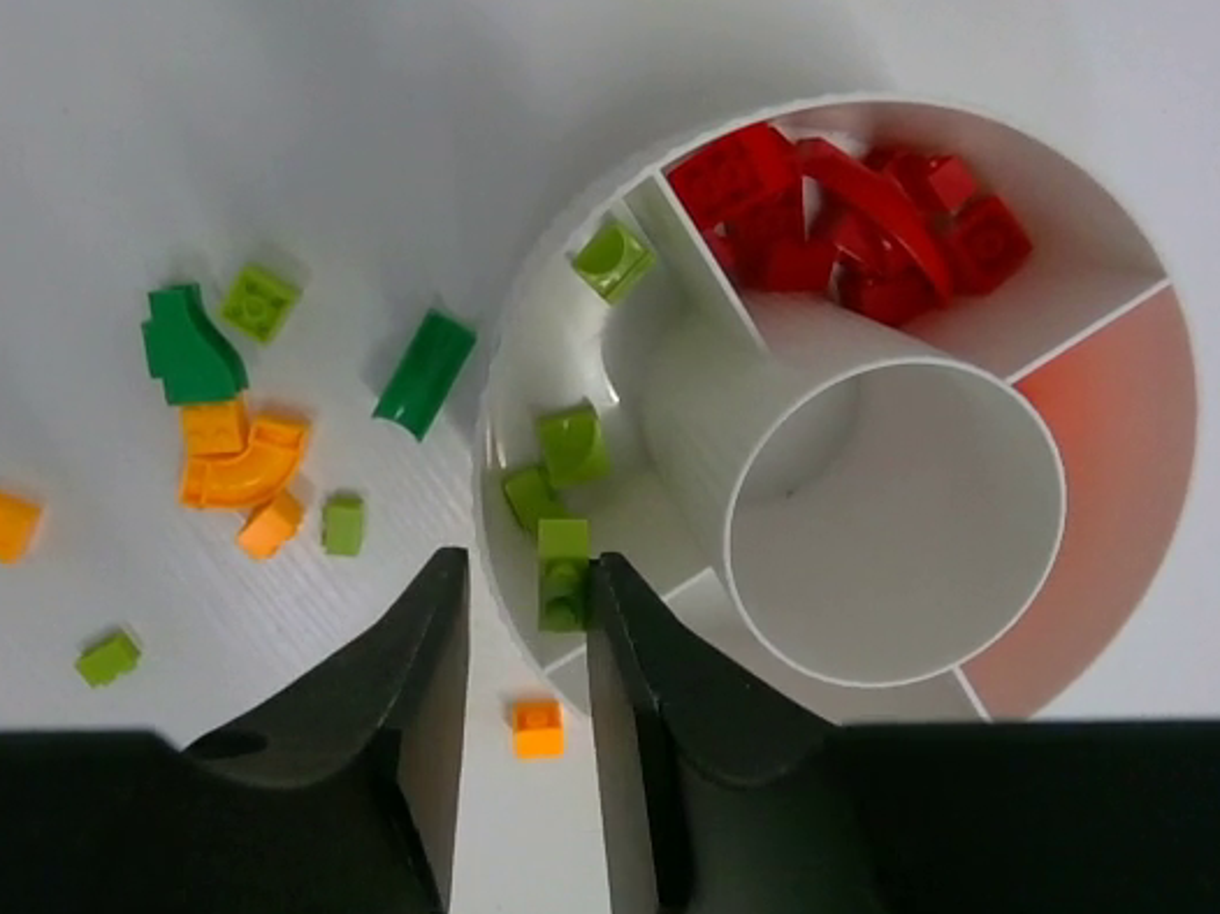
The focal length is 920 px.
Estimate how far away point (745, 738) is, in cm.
7.3
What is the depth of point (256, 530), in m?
0.264
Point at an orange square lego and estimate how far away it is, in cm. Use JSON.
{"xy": [3, 523], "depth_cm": 26.5}
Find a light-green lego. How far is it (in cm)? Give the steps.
Pixel: (576, 453)
Endpoints: (565, 411), (582, 483)
Span in pixels = sqrt((582 - 565)^2 + (483 - 411)^2) = 74 px
Actual span ≈ 1.9 cm
Depth = focal length * actual span / span in pixels = 920 * 1.9 / 74 = 23.6 cm
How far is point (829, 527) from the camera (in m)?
0.218
